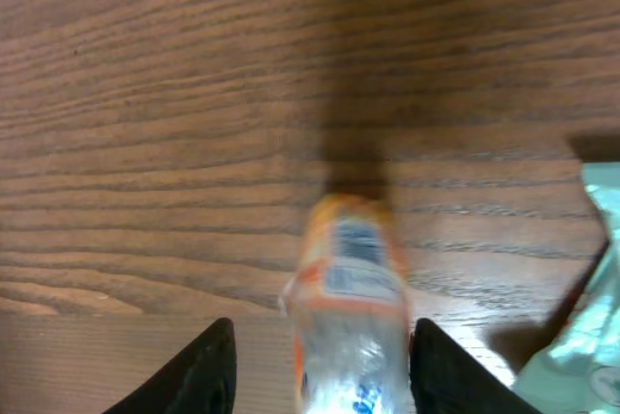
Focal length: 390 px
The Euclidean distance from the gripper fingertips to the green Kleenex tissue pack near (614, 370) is 9.2 cm.
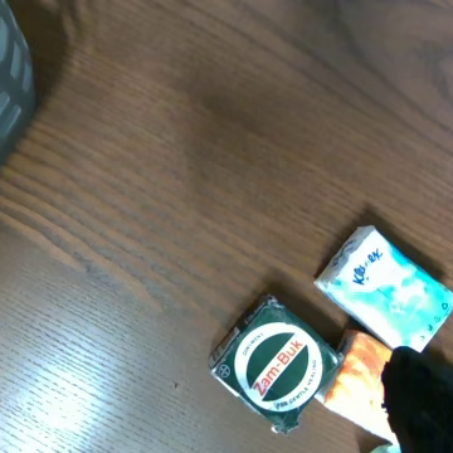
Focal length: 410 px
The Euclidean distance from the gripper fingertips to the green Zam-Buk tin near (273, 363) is 18.3 cm.
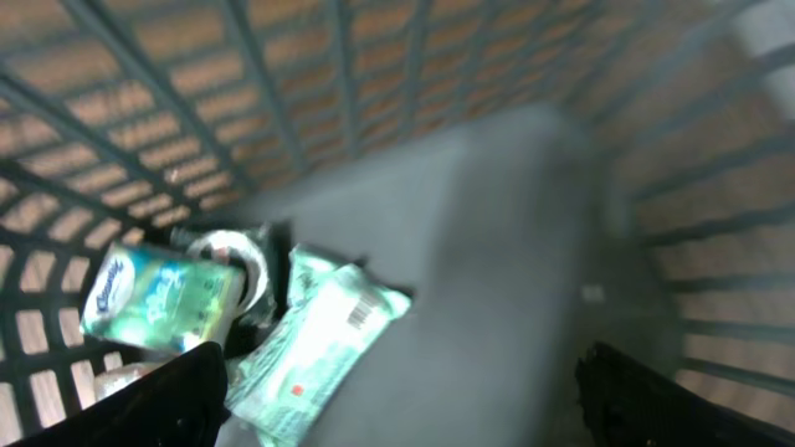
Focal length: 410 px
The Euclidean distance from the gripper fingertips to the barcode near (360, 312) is 17.0 cm.
